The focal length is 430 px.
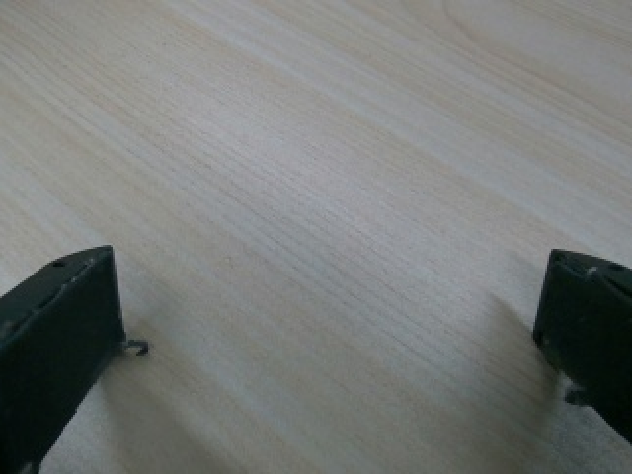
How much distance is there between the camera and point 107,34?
0.557 ft

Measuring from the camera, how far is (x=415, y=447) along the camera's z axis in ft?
0.35

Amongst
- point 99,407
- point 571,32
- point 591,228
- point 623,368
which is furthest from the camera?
point 571,32

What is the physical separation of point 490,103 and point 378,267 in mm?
77

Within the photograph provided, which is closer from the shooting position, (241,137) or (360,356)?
(360,356)

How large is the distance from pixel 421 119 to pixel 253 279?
8.2cm

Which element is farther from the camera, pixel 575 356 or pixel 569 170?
pixel 569 170

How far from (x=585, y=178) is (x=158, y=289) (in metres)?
0.14

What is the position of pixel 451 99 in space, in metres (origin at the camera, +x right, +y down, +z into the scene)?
(0.048, -0.049, 0.157)

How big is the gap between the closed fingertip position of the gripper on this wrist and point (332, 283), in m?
0.01

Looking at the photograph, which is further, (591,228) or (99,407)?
(591,228)

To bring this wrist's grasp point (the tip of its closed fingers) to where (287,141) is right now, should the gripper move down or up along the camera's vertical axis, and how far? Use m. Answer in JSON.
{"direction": "up", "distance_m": 0.039}

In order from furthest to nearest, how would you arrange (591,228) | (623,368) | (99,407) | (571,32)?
(571,32) → (591,228) → (99,407) → (623,368)

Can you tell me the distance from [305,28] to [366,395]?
5.50 inches

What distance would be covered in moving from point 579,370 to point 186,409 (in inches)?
3.51

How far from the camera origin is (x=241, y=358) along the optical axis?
0.12m

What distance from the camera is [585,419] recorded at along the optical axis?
0.362ft

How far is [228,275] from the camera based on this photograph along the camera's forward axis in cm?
12.6

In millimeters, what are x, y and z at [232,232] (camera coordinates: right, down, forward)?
(-26, -2, 132)

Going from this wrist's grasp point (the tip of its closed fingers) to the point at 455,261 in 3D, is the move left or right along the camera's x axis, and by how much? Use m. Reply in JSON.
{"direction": "right", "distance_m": 0.039}

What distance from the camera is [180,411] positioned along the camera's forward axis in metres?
0.11

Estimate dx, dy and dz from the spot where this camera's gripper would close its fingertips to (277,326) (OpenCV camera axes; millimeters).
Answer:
(-13, 19, 7)

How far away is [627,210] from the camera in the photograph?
0.455 ft

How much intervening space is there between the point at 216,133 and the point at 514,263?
10.5 centimetres

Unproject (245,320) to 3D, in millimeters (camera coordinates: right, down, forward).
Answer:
(-20, 24, 120)

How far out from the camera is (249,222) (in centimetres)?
13.4

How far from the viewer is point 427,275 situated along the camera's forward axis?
12.8cm
